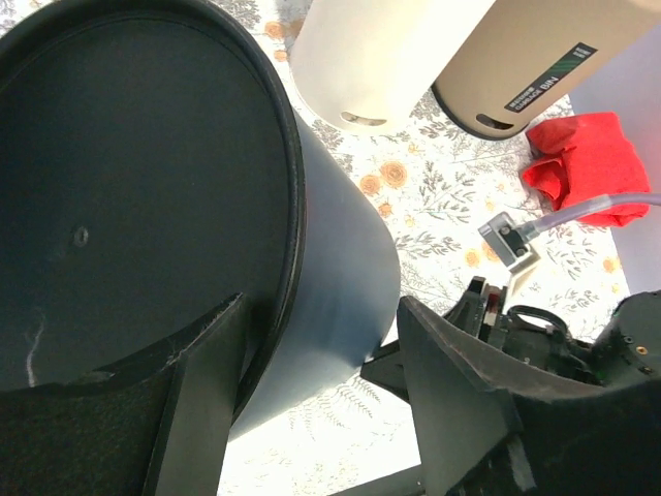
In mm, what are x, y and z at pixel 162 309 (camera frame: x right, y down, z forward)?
(-67, 22, 158)

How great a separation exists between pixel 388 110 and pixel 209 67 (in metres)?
0.383

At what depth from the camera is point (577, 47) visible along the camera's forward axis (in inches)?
17.53

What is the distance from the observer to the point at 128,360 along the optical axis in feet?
0.285

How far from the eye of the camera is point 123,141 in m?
0.171

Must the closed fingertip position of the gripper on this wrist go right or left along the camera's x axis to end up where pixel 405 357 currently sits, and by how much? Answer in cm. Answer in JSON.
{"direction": "right", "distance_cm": 2.9}

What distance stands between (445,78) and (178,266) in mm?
542

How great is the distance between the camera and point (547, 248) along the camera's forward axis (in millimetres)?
613

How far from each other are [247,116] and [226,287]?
0.066m

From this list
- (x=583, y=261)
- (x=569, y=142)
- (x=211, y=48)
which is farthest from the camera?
(x=583, y=261)

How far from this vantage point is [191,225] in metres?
0.159

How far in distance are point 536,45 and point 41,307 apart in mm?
537

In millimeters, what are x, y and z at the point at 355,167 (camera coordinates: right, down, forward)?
(31, -115, 539)

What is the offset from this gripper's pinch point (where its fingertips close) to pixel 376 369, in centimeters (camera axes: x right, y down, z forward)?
(4.0, 7.8, 18.5)

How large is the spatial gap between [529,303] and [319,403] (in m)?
0.338

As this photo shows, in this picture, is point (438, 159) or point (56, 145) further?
point (438, 159)

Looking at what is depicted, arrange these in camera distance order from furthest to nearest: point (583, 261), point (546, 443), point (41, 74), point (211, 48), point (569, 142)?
point (583, 261) → point (569, 142) → point (41, 74) → point (211, 48) → point (546, 443)

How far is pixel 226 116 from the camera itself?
15.8 cm

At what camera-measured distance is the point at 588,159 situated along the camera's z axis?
56.7 cm

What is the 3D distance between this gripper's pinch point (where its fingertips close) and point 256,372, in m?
0.037

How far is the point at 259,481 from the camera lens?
424 mm

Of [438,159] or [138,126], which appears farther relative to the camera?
[438,159]

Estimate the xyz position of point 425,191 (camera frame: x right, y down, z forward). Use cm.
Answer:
(13.0, -8.7, 56.5)

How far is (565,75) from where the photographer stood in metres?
0.487

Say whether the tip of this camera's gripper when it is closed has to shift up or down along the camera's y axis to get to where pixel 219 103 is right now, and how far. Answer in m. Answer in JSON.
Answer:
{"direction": "up", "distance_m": 0.078}

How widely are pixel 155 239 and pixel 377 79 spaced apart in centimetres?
36.4
